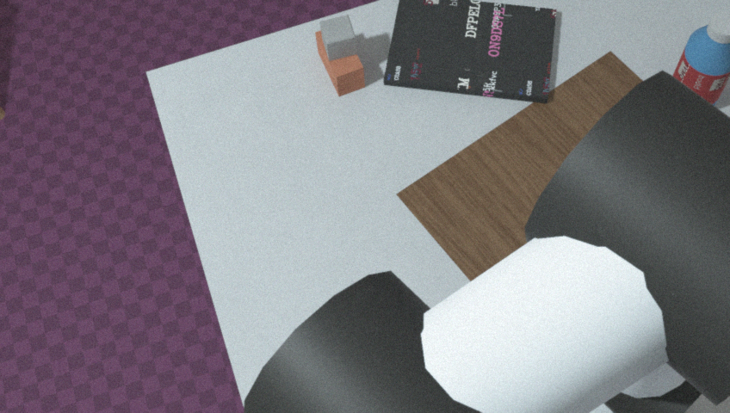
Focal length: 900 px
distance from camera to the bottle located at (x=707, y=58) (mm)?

The bottle located at (x=707, y=58) sits about 895 millimetres away.

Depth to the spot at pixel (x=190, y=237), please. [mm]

It's 1760 millimetres away.

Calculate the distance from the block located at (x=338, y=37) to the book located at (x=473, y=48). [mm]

Approximately 160 millimetres.

